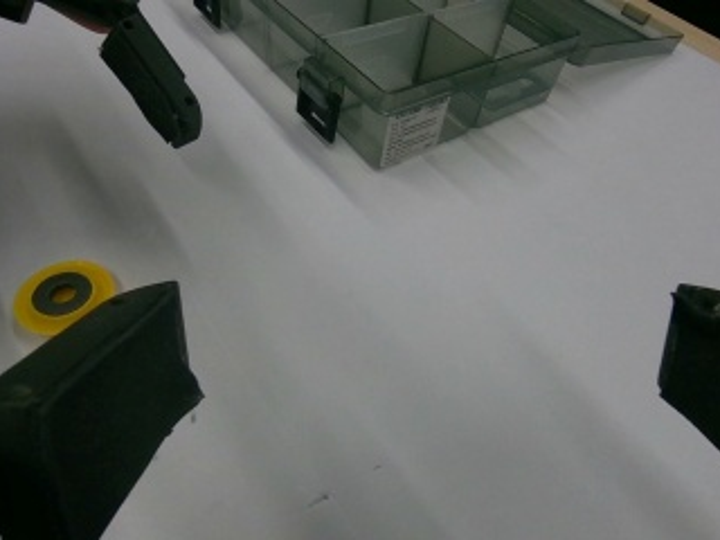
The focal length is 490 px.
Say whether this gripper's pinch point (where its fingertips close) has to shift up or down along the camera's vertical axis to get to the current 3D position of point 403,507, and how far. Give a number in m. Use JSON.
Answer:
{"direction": "down", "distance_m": 0.061}

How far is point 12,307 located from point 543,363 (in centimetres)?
18.5

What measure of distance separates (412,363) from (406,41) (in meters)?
0.164

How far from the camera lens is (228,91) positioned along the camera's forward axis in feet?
0.829

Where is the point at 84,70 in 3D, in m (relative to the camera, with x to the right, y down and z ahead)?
(-0.138, -0.100, 0.249)

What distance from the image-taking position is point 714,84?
31.1cm

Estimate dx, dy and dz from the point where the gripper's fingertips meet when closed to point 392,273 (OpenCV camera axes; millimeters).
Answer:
(-1, -7, 81)

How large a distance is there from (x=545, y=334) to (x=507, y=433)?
4.4cm

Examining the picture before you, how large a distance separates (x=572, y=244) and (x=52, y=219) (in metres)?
0.213

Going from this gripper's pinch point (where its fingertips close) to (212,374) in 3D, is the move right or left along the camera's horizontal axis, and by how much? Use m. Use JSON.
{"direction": "left", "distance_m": 0.062}

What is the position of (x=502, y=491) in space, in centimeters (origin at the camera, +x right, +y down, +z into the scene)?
(4.4, 6.8, 14.7)

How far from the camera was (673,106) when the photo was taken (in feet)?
0.951

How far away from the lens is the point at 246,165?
221 millimetres

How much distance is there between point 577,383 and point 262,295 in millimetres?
118

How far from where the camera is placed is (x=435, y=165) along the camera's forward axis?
234 millimetres

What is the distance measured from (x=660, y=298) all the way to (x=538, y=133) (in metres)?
0.108

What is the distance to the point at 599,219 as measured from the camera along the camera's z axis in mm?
224

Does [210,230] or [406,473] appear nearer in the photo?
[406,473]

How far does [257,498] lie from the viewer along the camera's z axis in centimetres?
14.0

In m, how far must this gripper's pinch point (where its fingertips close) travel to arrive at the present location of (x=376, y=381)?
0.061

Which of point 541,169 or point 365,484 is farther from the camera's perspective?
point 541,169

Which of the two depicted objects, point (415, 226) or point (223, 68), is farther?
point (223, 68)

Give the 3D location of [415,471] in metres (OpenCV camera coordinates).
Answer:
(0.017, 0.062, 0.148)

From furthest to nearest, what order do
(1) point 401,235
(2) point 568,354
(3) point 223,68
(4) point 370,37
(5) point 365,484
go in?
(3) point 223,68
(4) point 370,37
(1) point 401,235
(2) point 568,354
(5) point 365,484

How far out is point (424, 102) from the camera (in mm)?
206

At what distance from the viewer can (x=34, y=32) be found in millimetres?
264

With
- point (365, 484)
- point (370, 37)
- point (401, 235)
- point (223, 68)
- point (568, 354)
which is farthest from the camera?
point (223, 68)
